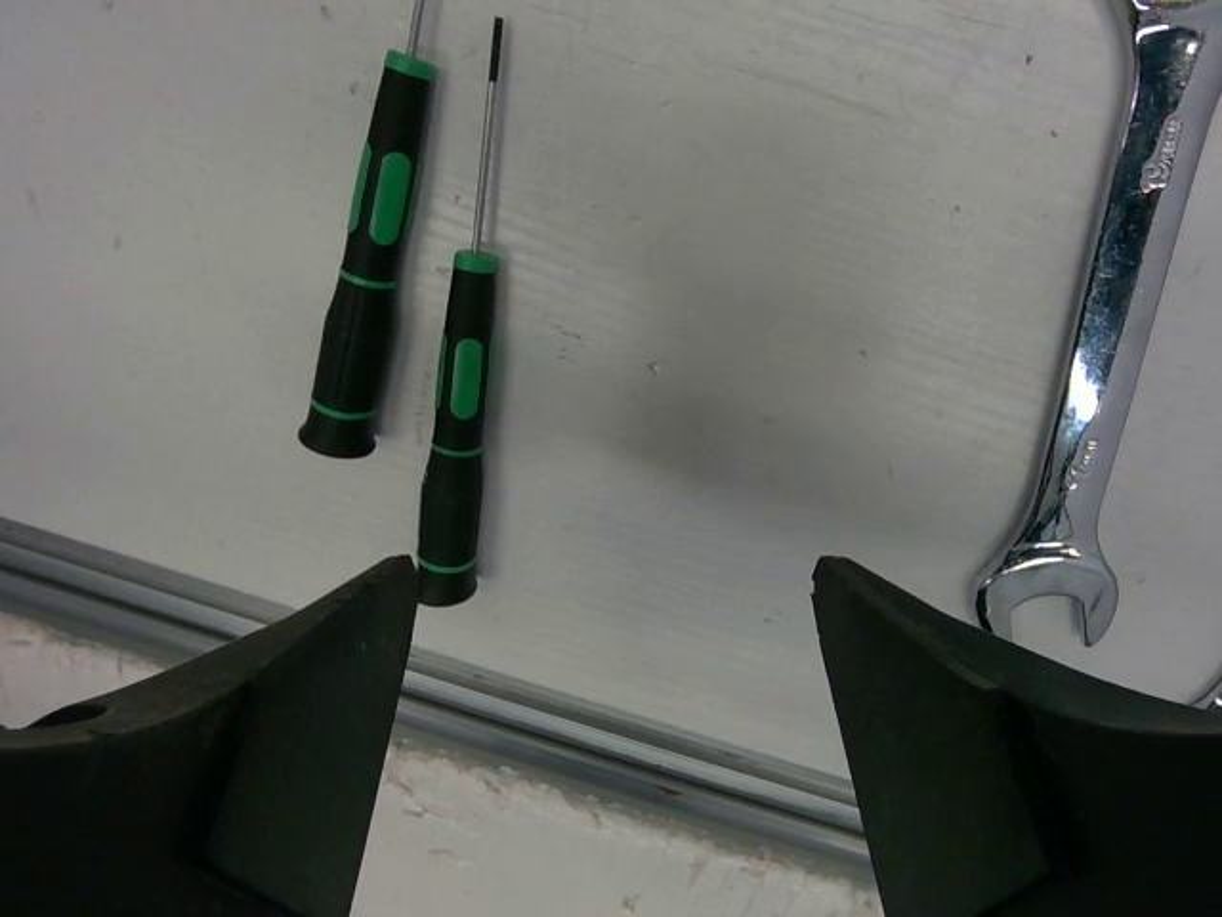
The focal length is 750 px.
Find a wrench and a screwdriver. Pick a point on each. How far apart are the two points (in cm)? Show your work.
Wrench: pixel (1054, 554), depth ≈ 18.8 cm
Screwdriver: pixel (358, 333), depth ≈ 18.2 cm
Gap across the image ≈ 18.2 cm
Depth gap = 18.8 - 18.2 = 0.6 cm
Straight-line distance = sqrt(gap across the image^2 + depth gap^2) = sqrt(18.2^2 + 0.6^2) = 18.2 cm
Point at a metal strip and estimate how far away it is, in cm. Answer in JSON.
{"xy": [107, 597], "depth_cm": 25.6}
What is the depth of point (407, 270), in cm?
18.6
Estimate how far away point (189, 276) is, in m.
0.20
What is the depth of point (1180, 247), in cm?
15.6
